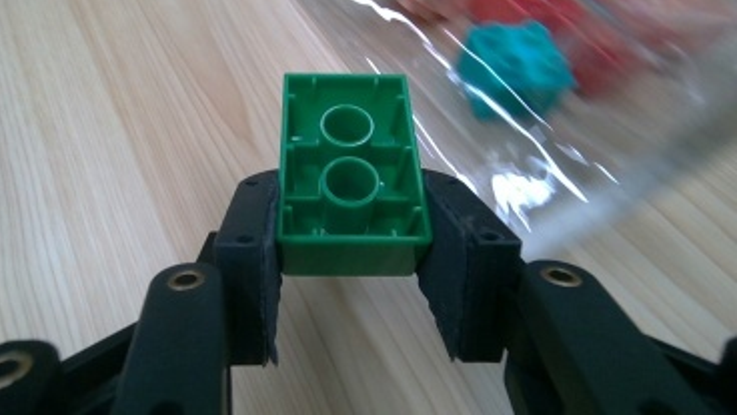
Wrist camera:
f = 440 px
Tell me the width of the green brick at (351, 213) in the real world.
2.8 cm
In this picture, how far from the camera is the green brick at (351, 213)?
8.4 cm
What's the overall length of the green brick at (351, 213)?
4.3 cm
